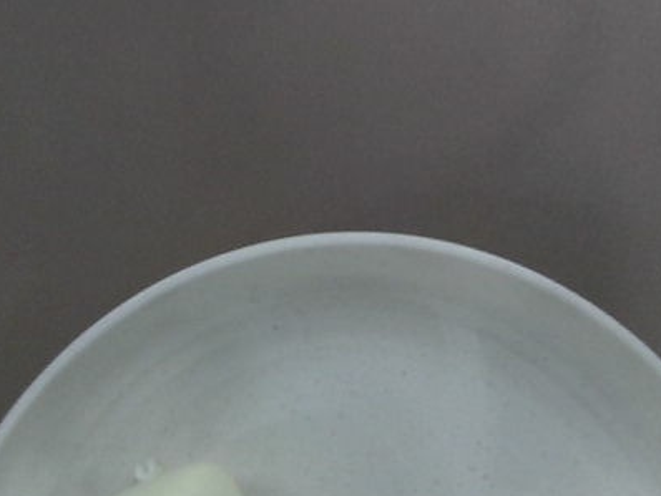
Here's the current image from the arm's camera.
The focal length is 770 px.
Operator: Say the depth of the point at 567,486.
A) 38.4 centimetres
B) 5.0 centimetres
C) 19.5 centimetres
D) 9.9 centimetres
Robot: C) 19.5 centimetres
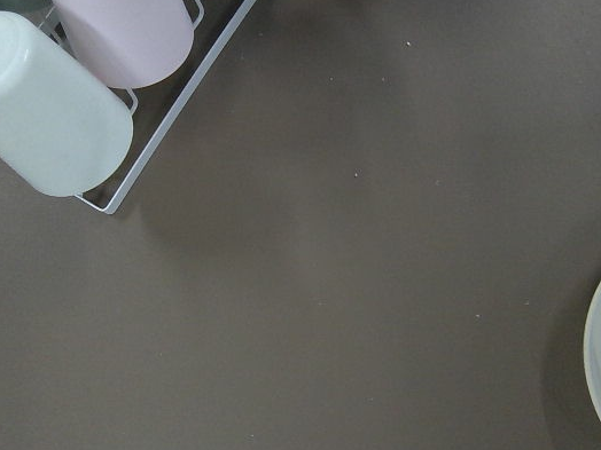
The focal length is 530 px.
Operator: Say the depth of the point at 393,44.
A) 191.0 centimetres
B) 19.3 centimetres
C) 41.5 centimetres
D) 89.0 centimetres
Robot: C) 41.5 centimetres
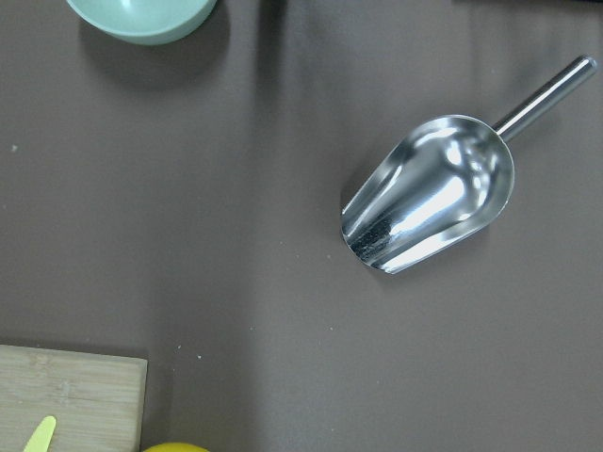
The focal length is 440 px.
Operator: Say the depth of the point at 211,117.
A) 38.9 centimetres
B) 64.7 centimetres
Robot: A) 38.9 centimetres
